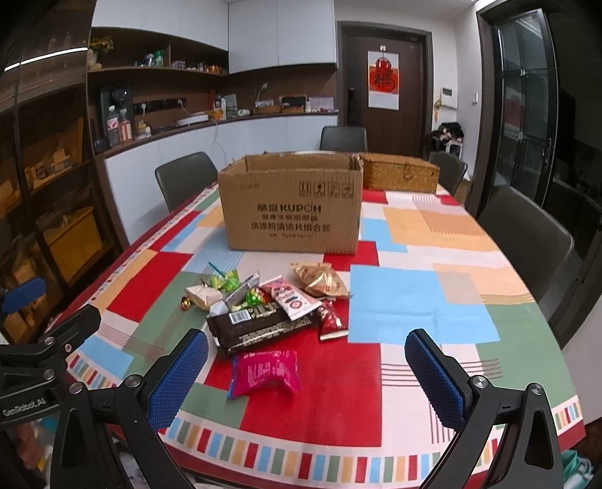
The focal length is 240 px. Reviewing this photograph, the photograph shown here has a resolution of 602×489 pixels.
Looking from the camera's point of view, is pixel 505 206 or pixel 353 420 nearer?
pixel 353 420

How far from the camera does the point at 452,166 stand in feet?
2.63

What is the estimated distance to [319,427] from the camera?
172 mm

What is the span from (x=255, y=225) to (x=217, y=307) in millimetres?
166

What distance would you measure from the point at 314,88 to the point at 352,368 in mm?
2460

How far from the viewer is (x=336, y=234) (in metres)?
0.39

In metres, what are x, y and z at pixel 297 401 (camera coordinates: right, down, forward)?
(-0.004, 0.152, 0.198)

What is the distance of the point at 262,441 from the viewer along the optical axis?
0.526 feet

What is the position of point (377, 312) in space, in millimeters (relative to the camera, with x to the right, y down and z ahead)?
(101, 89, 295)

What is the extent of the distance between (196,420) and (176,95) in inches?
88.16

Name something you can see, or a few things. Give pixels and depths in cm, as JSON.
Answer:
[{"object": "pink packet", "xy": [266, 372], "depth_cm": 19.8}, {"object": "dark chocolate bar", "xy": [261, 327], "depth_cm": 25.5}, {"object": "wicker basket", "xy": [398, 176], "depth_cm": 68.2}, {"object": "worktop", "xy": [403, 298], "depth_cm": 31.5}, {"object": "cardboard box", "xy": [291, 208], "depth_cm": 37.6}]

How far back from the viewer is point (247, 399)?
199mm

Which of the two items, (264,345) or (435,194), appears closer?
(264,345)

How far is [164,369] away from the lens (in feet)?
0.23

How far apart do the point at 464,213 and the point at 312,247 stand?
483 mm

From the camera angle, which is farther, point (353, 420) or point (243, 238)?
point (243, 238)

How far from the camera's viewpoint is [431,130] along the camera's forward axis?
201.6cm

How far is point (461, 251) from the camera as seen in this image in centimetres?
40.7
